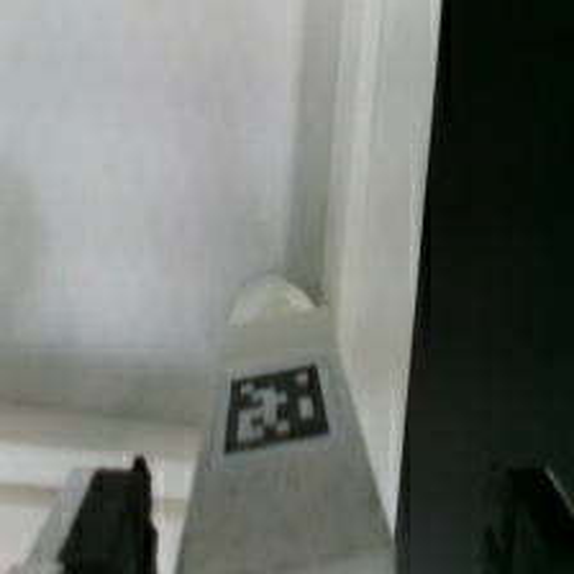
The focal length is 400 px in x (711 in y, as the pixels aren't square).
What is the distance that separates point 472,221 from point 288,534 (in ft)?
0.46

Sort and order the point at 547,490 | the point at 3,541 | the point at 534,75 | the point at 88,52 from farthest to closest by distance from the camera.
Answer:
the point at 534,75 → the point at 88,52 → the point at 3,541 → the point at 547,490

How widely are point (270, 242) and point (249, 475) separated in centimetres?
8.7

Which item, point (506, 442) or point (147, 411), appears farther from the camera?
point (506, 442)

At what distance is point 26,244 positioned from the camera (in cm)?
14.0

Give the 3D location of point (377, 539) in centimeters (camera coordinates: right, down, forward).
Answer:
(1.3, 2.2, 6.3)

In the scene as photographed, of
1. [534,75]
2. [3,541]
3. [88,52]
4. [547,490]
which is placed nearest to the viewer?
[547,490]

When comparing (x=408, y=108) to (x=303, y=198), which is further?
(x=303, y=198)

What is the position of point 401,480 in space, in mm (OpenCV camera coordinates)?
(47, 48, 175)

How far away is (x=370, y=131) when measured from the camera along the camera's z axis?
136 mm

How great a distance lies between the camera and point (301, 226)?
0.16m

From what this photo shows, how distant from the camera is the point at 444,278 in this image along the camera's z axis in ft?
0.57

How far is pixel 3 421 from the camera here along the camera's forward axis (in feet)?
0.42

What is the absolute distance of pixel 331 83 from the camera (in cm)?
15.9

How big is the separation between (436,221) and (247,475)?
12.5cm

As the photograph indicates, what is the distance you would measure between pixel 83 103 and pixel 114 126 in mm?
11

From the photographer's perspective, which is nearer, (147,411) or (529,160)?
(147,411)

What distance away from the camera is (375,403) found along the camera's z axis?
140 millimetres

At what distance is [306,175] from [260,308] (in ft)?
0.13

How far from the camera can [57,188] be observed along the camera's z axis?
5.54 inches

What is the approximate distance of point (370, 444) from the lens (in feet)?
0.46

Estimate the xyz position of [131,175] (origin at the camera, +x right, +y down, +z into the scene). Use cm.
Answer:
(-5.7, -2.2, 14.6)

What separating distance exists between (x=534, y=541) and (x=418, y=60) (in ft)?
0.31
